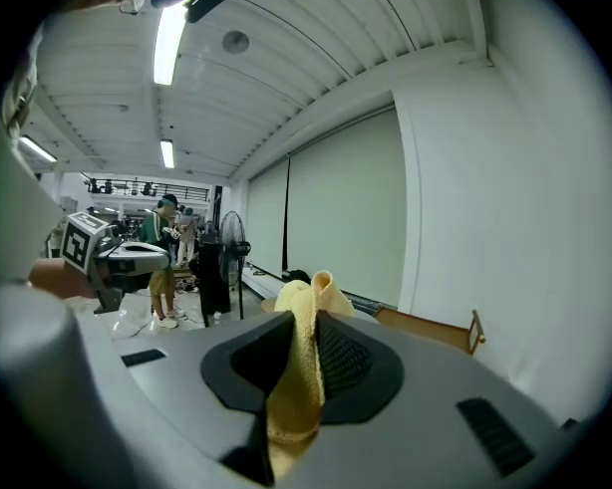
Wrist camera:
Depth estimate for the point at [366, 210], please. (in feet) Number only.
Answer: 4.6
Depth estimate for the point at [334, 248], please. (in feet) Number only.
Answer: 5.6
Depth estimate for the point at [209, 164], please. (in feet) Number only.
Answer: 10.5
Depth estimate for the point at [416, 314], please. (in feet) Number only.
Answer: 2.9
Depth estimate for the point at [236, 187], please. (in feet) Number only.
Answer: 12.8
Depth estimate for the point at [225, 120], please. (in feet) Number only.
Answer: 5.8
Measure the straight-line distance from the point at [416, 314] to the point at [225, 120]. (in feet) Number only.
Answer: 10.9
